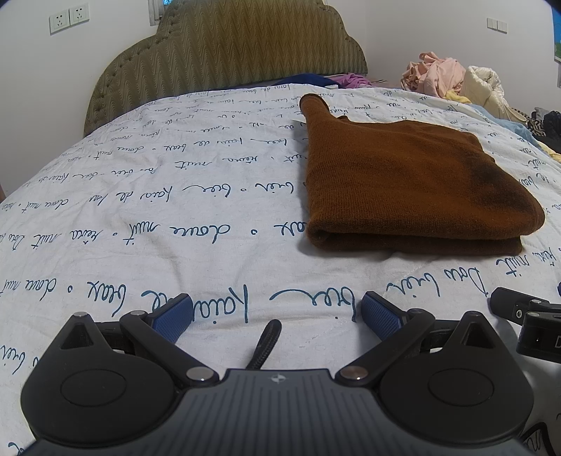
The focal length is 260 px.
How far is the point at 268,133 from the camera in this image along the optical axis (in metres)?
0.37

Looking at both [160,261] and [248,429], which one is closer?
[248,429]

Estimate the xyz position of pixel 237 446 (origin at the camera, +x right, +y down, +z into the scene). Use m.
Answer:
(-0.007, 0.039, 0.036)

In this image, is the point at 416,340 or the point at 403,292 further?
the point at 403,292

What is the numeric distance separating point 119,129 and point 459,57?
2247 millimetres

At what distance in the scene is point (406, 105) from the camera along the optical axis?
552mm

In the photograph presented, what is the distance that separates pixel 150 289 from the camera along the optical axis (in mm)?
154

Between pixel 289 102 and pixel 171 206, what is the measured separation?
0.42 metres

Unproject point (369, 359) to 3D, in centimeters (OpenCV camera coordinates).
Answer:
(2.6, 3.5, 6.4)

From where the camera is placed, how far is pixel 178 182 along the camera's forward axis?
0.866 feet

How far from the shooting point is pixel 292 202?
227mm

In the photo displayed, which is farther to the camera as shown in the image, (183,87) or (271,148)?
(183,87)

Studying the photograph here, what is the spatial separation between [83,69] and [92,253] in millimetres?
1022

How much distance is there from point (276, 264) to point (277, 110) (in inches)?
16.04

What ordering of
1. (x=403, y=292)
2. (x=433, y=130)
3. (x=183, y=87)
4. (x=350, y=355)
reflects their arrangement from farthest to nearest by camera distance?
1. (x=183, y=87)
2. (x=433, y=130)
3. (x=403, y=292)
4. (x=350, y=355)

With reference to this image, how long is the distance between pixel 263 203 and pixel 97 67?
105.9cm

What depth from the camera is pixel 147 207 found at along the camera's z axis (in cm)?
23.1

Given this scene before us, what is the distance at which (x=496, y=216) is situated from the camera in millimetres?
154

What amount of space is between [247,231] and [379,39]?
2399 mm

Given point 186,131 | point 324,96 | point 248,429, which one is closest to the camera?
point 248,429

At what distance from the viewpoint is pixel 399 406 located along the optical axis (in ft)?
0.14

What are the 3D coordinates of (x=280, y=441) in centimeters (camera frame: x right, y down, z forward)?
(0.1, 3.9, 3.8)

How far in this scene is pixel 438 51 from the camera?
1.40 metres
